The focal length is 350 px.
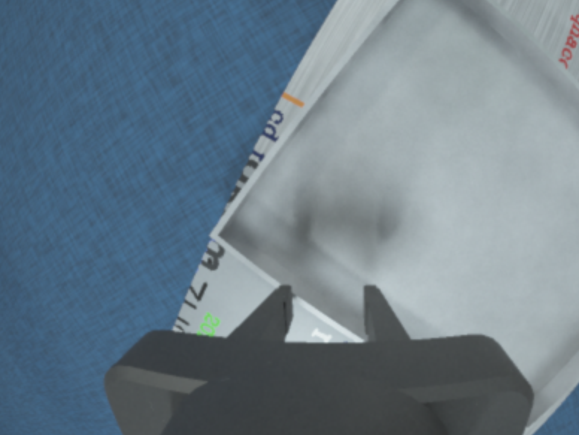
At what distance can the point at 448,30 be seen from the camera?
155mm

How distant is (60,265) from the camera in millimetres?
241

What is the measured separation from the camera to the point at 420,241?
18.5cm

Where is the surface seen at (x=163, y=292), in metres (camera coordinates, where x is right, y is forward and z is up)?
(-0.085, 0.225, -0.051)

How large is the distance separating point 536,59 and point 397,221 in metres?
0.121

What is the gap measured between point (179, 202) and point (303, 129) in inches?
3.44

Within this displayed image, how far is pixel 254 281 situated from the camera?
210 millimetres

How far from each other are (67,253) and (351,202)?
21.4cm

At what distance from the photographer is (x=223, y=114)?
19.0cm

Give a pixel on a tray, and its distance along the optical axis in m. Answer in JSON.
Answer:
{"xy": [460, 192], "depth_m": 0.175}

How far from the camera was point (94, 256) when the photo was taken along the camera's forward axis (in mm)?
231

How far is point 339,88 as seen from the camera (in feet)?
0.567

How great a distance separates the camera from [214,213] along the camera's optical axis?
205mm

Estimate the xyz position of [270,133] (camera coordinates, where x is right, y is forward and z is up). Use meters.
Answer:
(-0.011, 0.188, 0.045)
